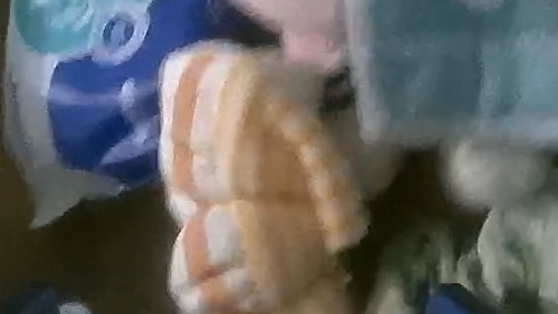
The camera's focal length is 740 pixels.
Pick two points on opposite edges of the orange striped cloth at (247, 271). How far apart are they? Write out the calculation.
Real size ≈ 4.2 cm
Opposite edges: (169, 277), (344, 265)
Size in the image = √((344 - 169)² + (277 - 265)²) = 175 px
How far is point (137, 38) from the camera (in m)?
0.221
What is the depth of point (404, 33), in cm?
14.1
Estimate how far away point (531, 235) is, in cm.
15.5
